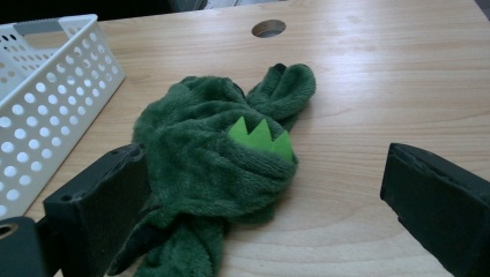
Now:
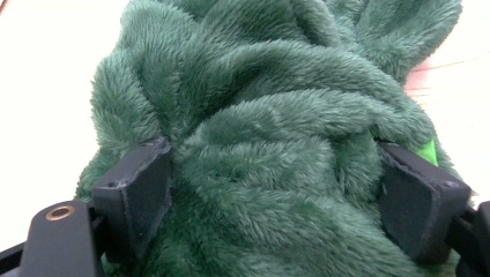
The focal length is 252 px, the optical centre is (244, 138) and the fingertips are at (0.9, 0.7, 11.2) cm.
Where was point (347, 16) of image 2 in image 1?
[265, 93]
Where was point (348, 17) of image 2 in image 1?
[266, 93]
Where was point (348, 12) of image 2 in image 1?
[266, 91]
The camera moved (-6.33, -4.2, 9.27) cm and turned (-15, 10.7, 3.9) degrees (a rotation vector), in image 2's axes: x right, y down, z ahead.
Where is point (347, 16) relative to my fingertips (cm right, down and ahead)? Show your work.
Match in image 1: (265, 93)
Lens distortion: small
With the camera's turn undone = (265, 93) rotated by (15, -10.7, -3.9) degrees = (212, 20)
Disparity in x = 212 - 347 = -135 px
Pixels from centre = 212 - 244 = -32 px
Depth = (focal length · move right - pixels from centre · move ahead) / disparity = (252 · (-6.33) - (-32) · 9.27) / (-135) = (-1595.16 - (-296.64)) / (-135) = -1298.52 / (-135) = 9.6 cm
Right of the camera = (x - centre x) · depth / focal length = (347 - 244) · 9.6 / 252 = 3.9 cm
Down from the camera = (y - centre y) · depth / focal length = (16 - 138) · 9.6 / 252 = -4.6 cm
Offset = (right, down, depth) - fingertips = (3.9, -4.6, 9.6) - (0.9, 0.7, 11.2) = (3.0, -5.3, -1.6) cm
Between the fingers? no
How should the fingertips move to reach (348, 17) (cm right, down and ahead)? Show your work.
Match in image 1: (266, 93)
Lens distortion: small
With the camera's turn undone = (266, 93) rotated by (15, -10.7, -3.9) degrees = (213, 20)
Disparity in x = 213 - 348 = -135 px
Pixels from centre = 213 - 244 = -31 px
Depth = (focal length · move right - pixels from centre · move ahead) / disparity = (252 · (-6.33) - (-31) · 9.27) / (-135) = (-1595.16 - (-287.37)) / (-135) = -1307.79 / (-135) = 9.7 cm
Right of the camera = (x - centre x) · depth / focal length = (348 - 244) · 9.7 / 252 = 4.0 cm
Down from the camera = (y - centre y) · depth / focal length = (17 - 138) · 9.7 / 252 = -4.7 cm
Offset = (right, down, depth) - fingertips = (4.0, -4.7, 9.7) - (0.9, 0.7, 11.2) = (3.1, -5.4, -1.5) cm
Between the fingers? no
